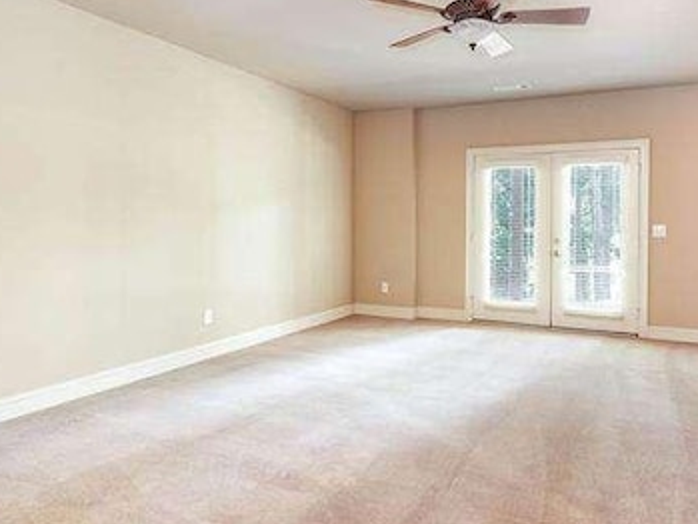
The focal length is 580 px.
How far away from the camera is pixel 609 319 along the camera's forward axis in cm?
630

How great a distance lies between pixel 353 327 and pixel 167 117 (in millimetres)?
3201

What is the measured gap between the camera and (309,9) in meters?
3.99

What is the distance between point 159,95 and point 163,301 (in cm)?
170

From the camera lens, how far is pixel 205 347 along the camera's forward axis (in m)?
5.38

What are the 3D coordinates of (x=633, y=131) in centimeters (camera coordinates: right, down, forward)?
(311, -143, 606)

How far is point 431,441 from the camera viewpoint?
331cm

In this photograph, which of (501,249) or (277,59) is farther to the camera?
(501,249)

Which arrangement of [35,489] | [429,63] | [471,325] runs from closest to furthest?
1. [35,489]
2. [429,63]
3. [471,325]

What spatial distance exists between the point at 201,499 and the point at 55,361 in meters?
1.99

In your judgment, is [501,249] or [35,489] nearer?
[35,489]

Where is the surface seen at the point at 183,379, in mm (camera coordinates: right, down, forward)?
(-1310, 928, 4733)

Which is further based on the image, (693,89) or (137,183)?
(693,89)

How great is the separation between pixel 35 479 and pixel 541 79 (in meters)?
5.30

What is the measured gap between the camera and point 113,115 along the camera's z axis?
4.43 metres

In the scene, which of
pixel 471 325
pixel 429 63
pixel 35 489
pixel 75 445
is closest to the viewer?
pixel 35 489

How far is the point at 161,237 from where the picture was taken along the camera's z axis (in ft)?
16.1

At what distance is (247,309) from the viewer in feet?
19.4

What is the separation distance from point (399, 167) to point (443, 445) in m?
4.73

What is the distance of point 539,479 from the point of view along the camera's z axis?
2796 mm

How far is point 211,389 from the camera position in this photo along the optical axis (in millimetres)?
4432

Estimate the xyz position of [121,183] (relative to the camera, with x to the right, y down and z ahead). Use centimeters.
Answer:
(-173, -61, 452)

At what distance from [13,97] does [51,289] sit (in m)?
1.27
